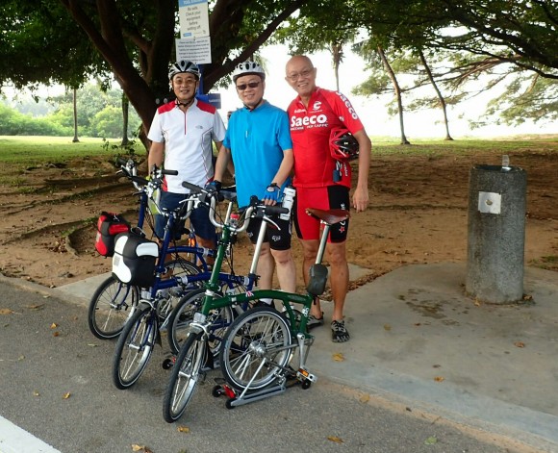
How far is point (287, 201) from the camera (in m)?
3.883
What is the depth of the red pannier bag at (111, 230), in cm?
430.1
